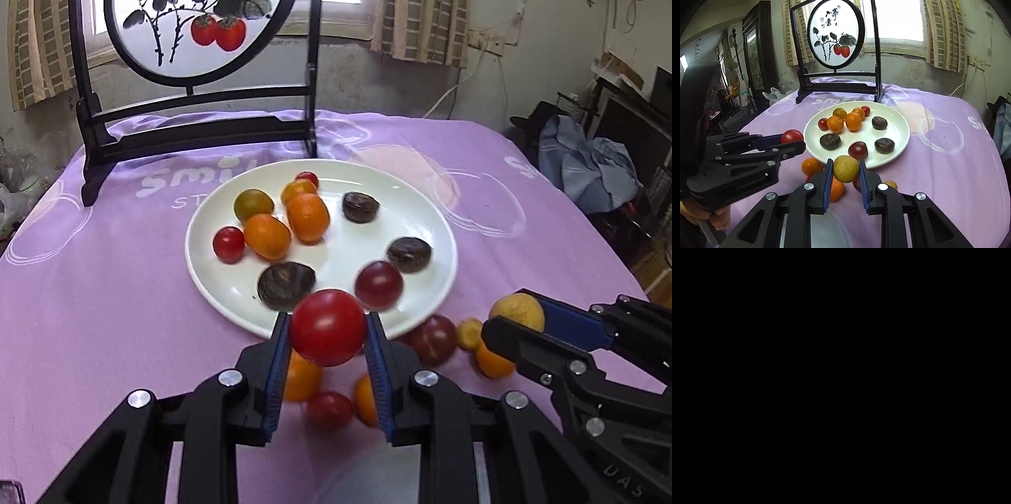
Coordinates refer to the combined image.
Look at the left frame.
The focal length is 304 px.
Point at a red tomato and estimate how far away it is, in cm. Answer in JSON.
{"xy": [328, 328], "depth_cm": 10.5}
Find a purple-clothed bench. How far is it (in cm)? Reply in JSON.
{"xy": [85, 317], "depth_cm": 21.3}
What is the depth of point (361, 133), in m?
0.494
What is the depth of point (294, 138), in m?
0.427
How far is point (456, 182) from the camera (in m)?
0.407
